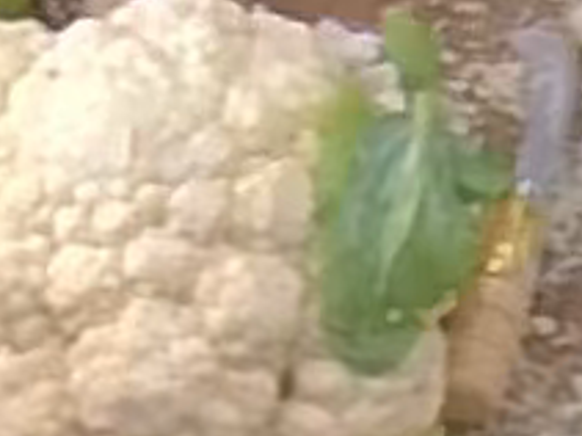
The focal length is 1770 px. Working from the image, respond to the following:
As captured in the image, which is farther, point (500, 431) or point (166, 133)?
point (500, 431)

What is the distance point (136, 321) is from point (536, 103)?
0.218 meters

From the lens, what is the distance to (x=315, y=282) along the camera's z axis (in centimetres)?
49.4

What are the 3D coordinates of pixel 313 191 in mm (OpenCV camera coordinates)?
(6, -7, 497)

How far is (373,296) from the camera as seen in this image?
494 millimetres

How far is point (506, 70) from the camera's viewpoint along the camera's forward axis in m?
0.664

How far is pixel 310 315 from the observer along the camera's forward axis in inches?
19.45

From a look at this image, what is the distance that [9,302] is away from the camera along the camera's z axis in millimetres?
492

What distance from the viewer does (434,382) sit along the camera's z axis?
0.512 metres

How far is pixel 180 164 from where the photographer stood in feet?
1.589

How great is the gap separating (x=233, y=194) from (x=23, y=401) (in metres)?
0.081

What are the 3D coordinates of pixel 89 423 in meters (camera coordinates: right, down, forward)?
(-0.055, 0.056, 0.484)

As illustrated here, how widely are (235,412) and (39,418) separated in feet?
0.176

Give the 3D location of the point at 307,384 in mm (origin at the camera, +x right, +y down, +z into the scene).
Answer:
(5, 47, 499)

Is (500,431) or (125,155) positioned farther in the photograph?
(500,431)

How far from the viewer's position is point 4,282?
19.34 inches

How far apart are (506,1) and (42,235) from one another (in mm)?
259

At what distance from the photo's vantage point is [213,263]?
19.15 inches

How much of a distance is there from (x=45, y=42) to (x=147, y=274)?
8.8 cm

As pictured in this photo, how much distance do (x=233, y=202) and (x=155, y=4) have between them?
3.24 inches
